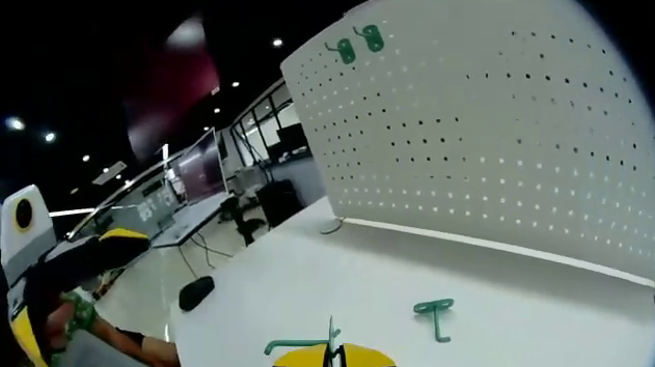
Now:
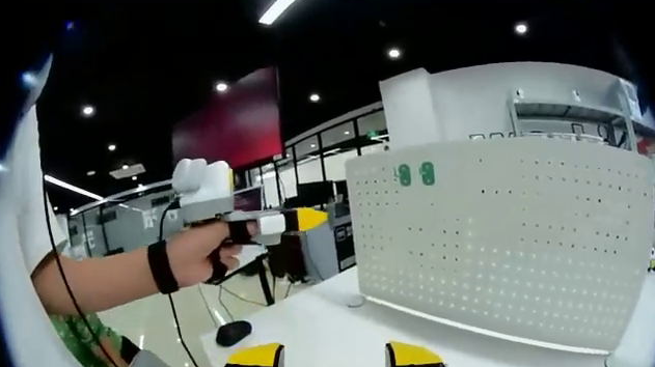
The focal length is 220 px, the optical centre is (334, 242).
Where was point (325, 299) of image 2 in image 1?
[296, 231]
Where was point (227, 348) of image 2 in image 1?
[191, 313]
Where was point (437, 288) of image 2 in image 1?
[426, 189]
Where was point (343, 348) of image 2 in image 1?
[308, 289]
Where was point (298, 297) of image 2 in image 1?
[266, 236]
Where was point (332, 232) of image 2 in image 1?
hidden
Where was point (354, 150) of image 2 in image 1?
hidden
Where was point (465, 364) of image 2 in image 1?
[482, 298]
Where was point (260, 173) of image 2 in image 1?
[241, 130]
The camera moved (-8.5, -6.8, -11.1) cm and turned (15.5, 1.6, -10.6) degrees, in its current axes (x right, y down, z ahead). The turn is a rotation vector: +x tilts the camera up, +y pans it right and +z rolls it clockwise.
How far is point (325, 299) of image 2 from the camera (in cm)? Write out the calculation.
Match in image 1: (296, 231)
Lens distortion: small
With the camera's turn undone = (296, 231) rotated by (-15.5, -1.6, 10.6) degrees = (286, 283)
Parallax in x = 286 - 325 = -39 px
Pixels from centre = 286 - 334 = -48 px
Depth = (focal length · move right - pixels from centre · move ahead) / parallax = (220 · (-8.5) - (-48) · (-11.1)) / (-39) = (-1870 - 532.8) / (-39) = -2402.8 / (-39) = 61.6 cm
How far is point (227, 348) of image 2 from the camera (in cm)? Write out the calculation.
Match in image 1: (191, 313)
Lens distortion: too large to triangulate
Depth by eye ≈ 41.5 cm
